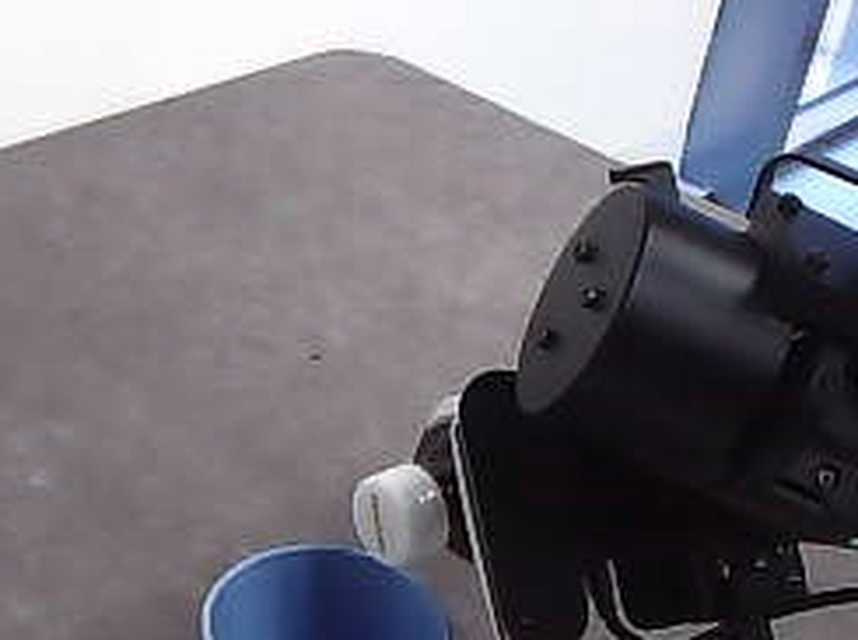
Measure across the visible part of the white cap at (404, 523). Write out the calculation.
Real size ≈ 3.1 cm
Endpoints: (382, 473), (419, 557)
Apparent size = √((419 - 382)² + (557 - 473)²) = 92 px
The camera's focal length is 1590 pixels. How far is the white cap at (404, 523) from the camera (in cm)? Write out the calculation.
Depth = focal length · real size / apparent size = 1590 · 3.1 / 92 = 53.6 cm
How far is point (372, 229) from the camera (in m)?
1.02
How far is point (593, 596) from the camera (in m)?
0.47
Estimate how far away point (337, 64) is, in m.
1.24
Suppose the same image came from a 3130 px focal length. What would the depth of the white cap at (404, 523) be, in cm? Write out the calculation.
Depth = focal length · real size / apparent size = 3130 · 3.1 / 92 = 105.5 cm
